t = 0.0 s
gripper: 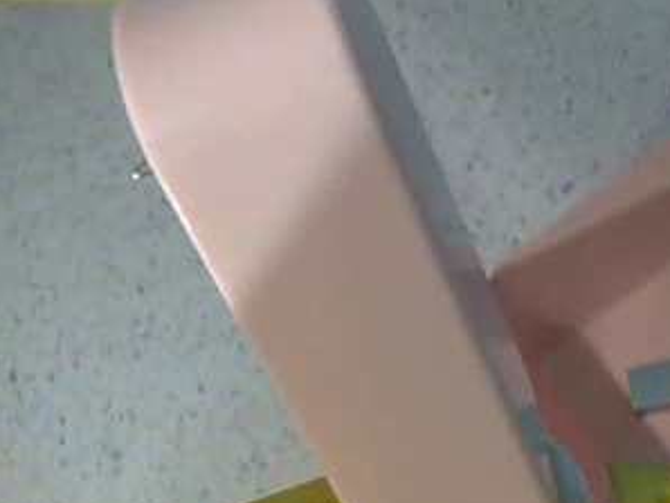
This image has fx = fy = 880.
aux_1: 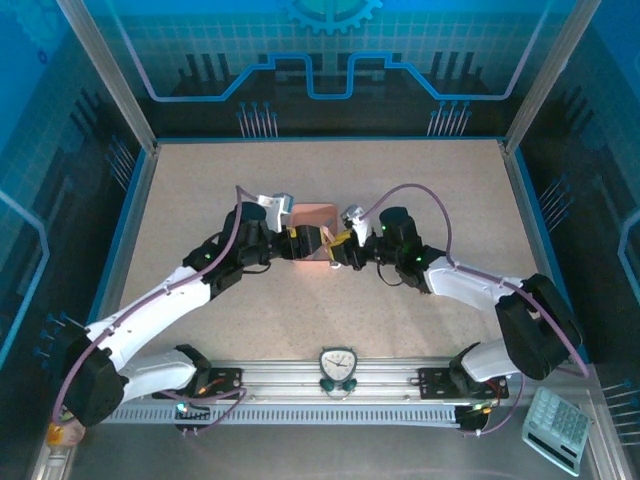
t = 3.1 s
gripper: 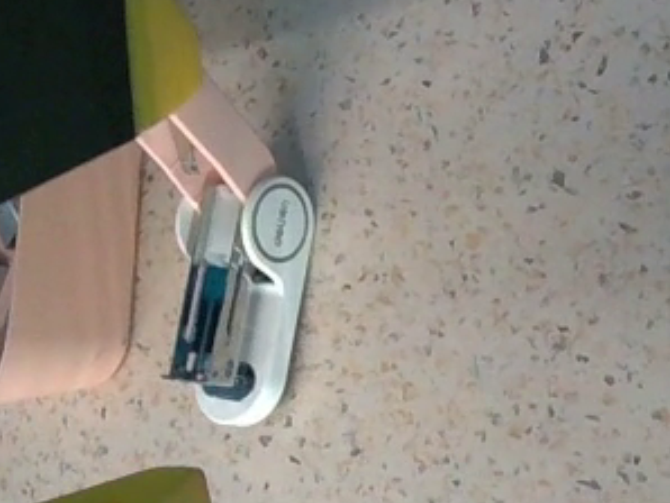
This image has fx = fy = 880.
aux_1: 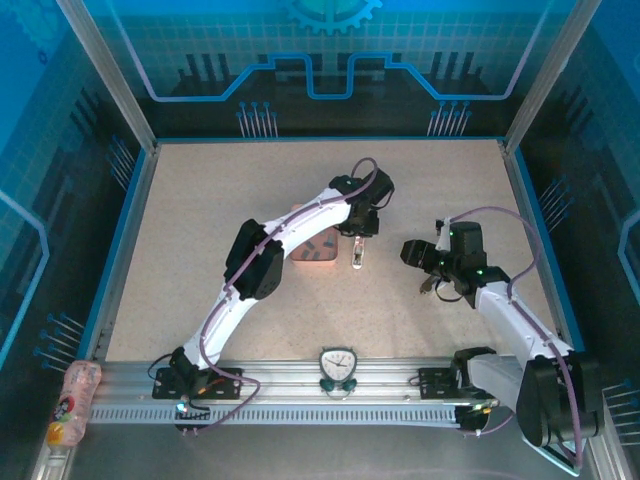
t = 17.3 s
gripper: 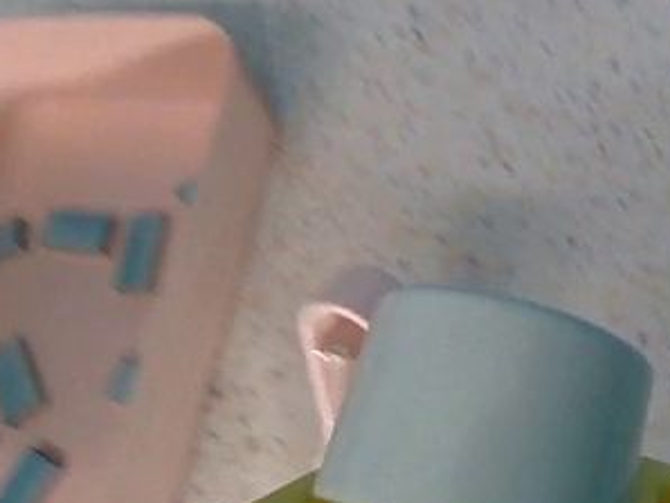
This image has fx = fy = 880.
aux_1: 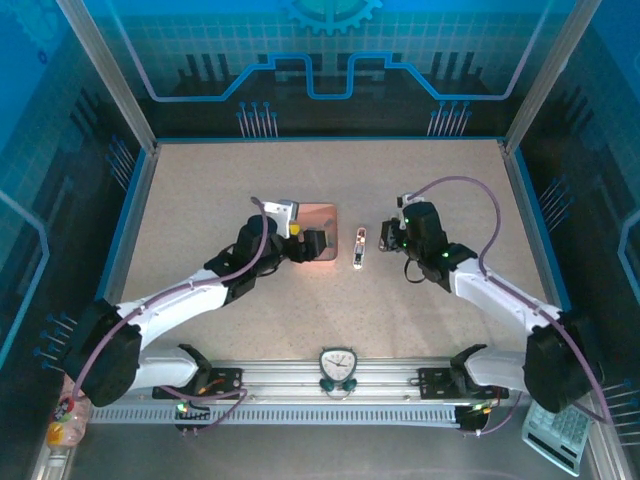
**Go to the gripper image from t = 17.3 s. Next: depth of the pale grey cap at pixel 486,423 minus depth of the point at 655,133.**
About -191 mm.

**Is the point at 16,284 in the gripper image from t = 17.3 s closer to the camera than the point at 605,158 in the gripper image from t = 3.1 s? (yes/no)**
No.

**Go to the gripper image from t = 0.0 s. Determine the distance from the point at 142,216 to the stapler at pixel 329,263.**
About 338 mm.

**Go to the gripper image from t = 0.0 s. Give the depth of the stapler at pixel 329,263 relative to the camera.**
About 61 mm.

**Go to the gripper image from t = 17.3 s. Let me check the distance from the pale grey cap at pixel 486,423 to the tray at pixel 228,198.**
About 219 mm.

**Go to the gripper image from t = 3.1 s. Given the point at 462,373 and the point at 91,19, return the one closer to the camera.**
The point at 91,19.

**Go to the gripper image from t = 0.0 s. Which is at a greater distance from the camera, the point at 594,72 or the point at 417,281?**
The point at 594,72.

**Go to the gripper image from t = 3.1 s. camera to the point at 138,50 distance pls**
About 178 mm.

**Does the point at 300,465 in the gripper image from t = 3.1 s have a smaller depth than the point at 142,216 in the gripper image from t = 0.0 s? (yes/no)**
Yes.

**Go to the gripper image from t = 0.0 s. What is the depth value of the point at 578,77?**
About 327 mm.

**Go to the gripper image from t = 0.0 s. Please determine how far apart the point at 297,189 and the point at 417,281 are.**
About 10 mm.

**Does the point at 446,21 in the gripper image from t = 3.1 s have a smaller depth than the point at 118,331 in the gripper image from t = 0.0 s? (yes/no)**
Yes.

